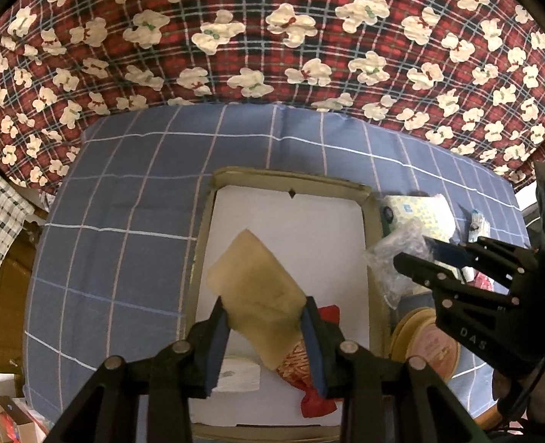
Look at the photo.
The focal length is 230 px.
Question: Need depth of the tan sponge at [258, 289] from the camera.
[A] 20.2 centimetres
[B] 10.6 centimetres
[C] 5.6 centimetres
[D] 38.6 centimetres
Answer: [B]

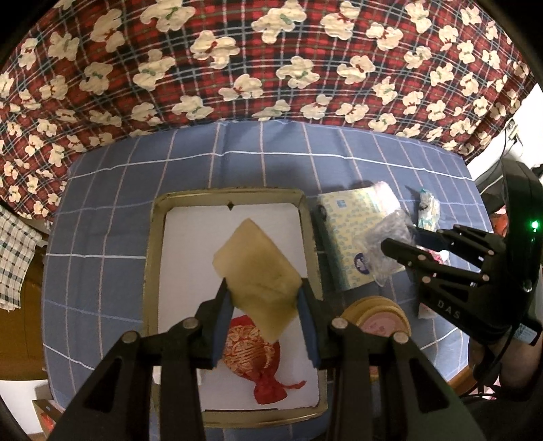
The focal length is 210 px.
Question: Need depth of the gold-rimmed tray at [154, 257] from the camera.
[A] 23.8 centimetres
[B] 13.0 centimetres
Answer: [A]

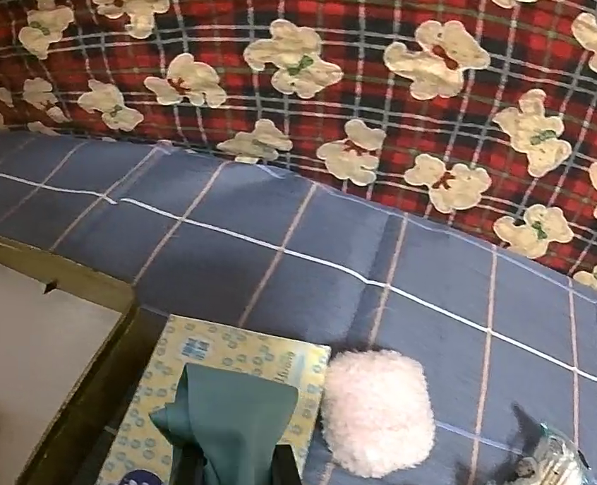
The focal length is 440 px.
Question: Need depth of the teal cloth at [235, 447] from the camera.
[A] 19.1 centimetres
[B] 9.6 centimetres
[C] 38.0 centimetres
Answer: [B]

